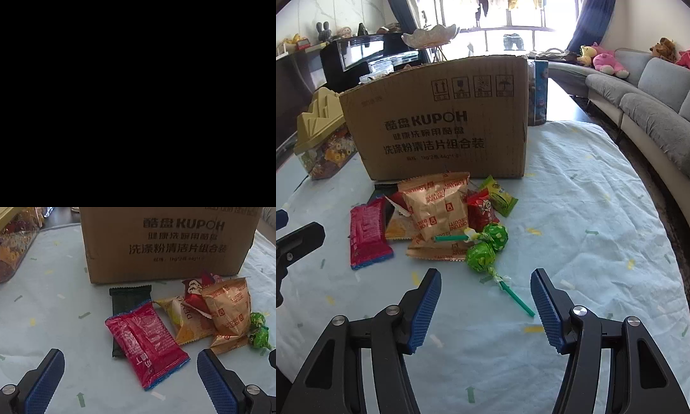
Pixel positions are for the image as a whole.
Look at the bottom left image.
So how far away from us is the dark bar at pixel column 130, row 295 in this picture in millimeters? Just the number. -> 229
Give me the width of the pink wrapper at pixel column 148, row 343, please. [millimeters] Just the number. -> 48
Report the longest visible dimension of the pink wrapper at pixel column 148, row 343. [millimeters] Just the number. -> 81
